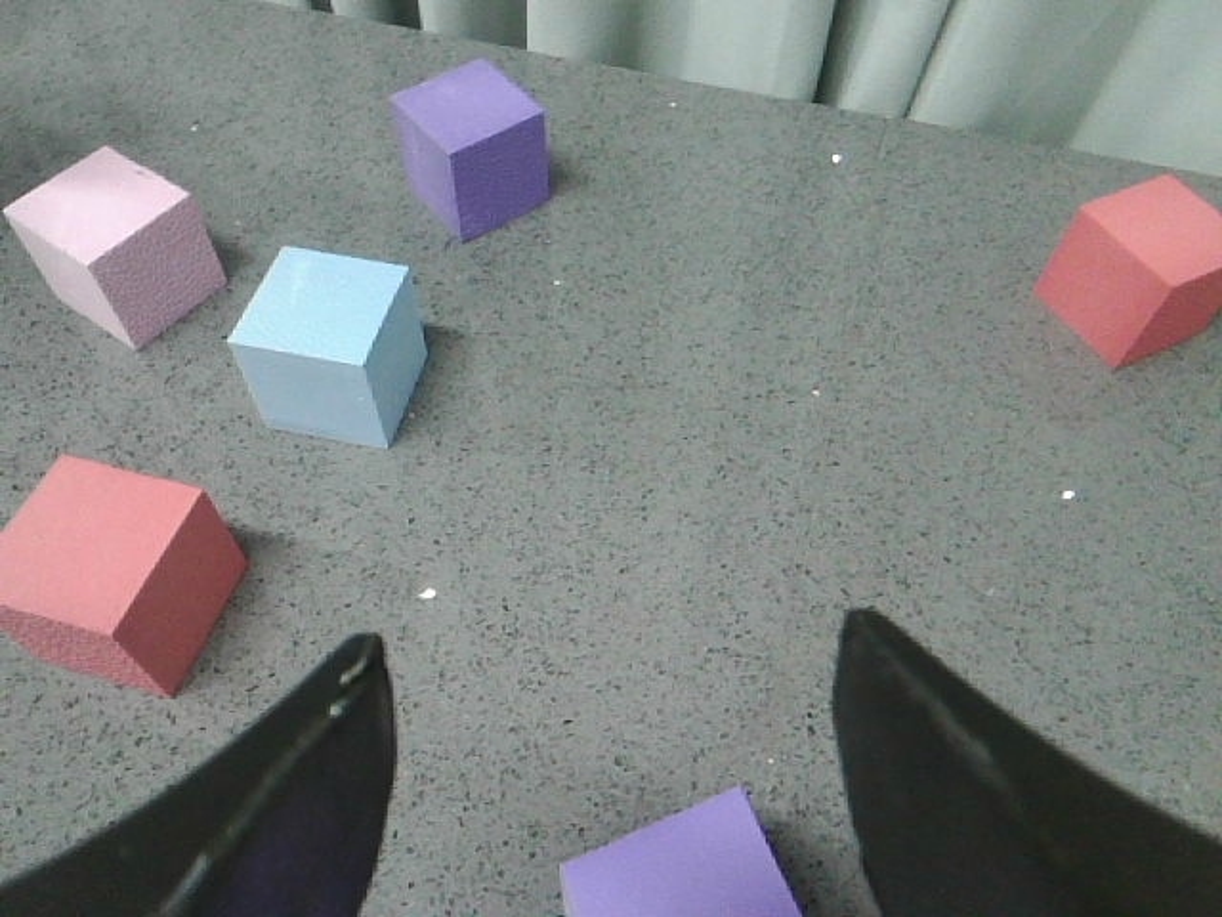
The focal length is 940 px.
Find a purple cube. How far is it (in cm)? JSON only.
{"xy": [472, 134], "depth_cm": 48.1}
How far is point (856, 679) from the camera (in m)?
0.106
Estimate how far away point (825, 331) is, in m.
0.491
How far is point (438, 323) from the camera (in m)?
0.486
